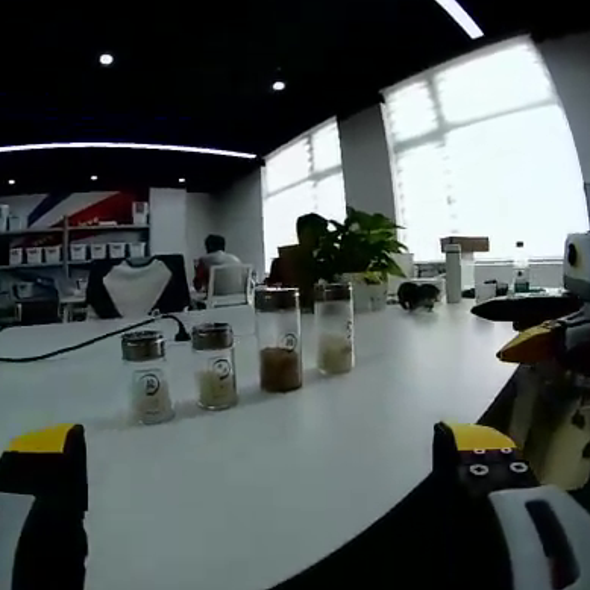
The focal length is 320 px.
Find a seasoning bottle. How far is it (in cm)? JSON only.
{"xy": [276, 304], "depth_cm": 36.0}
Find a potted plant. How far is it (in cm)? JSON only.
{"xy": [354, 252], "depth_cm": 103.8}
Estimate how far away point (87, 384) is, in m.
0.388
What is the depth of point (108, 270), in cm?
130.6
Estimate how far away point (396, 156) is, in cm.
264.4
